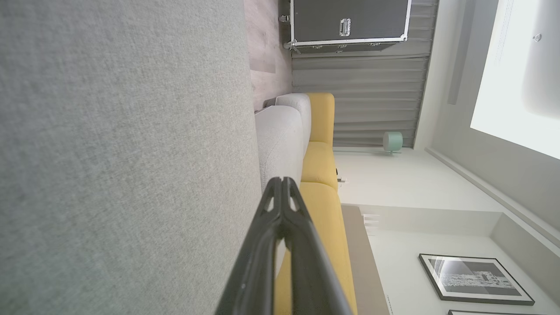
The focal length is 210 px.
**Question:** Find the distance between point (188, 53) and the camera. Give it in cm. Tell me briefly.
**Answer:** From the viewpoint of this photo, point (188, 53) is 16.8 cm away.

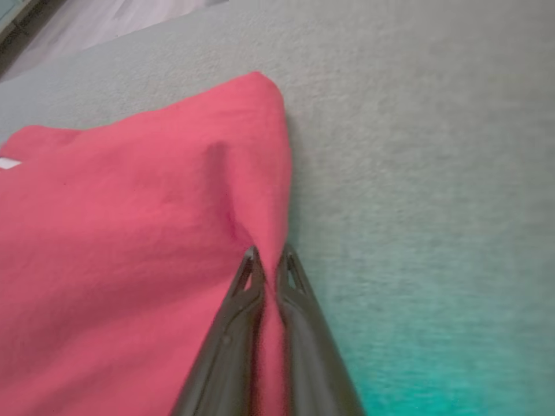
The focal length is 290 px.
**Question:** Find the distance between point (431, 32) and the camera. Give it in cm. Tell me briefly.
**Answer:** From the viewpoint of this photo, point (431, 32) is 15.5 cm away.

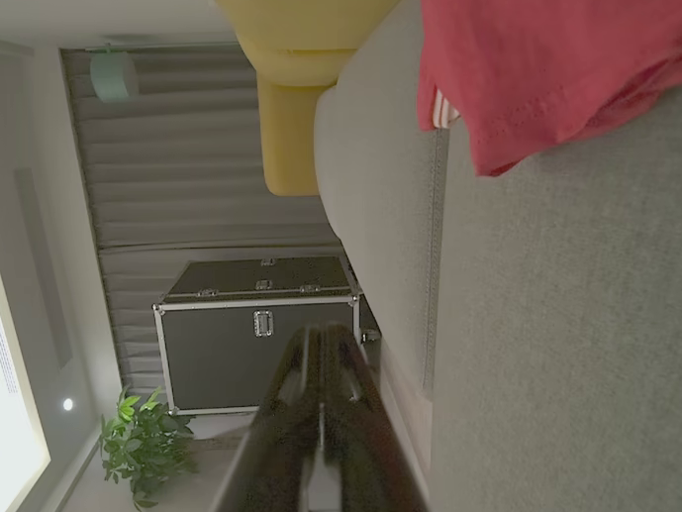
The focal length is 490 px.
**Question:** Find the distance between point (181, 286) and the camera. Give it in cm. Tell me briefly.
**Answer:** From the viewpoint of this photo, point (181, 286) is 298.0 cm away.

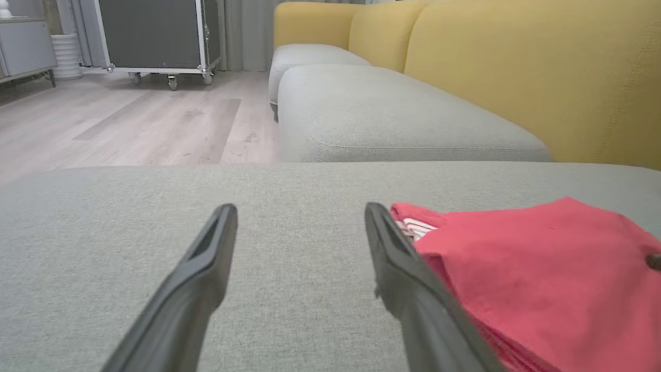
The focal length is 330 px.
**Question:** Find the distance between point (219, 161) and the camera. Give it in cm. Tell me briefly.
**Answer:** From the viewpoint of this photo, point (219, 161) is 131.4 cm away.

